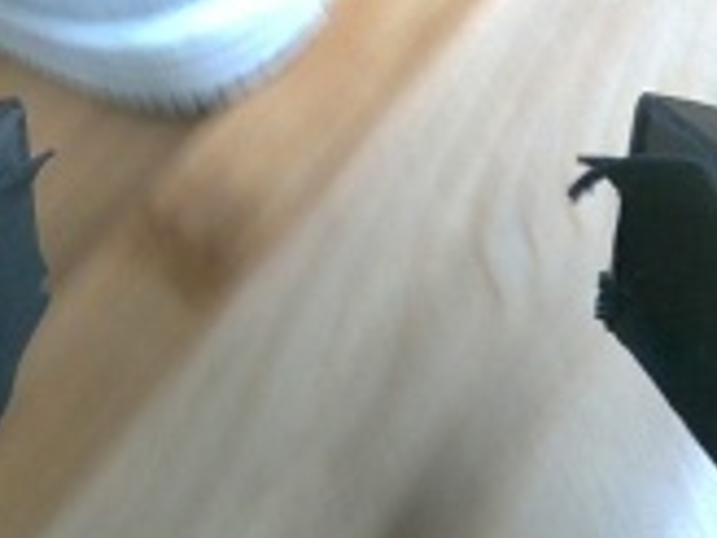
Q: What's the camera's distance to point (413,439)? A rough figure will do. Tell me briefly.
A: That's 0.15 metres.
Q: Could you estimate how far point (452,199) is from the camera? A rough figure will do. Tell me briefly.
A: The camera is 0.16 metres from point (452,199).
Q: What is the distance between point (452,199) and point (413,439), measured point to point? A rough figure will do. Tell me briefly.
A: Approximately 0.04 metres.
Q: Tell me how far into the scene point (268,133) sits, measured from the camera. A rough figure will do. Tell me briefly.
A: I'd estimate 0.16 metres.
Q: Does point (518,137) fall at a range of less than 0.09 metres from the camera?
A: no
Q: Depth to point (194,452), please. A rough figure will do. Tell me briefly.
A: Somewhere near 0.15 metres.
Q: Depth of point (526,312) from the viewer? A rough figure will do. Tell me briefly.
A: Close to 0.15 metres.
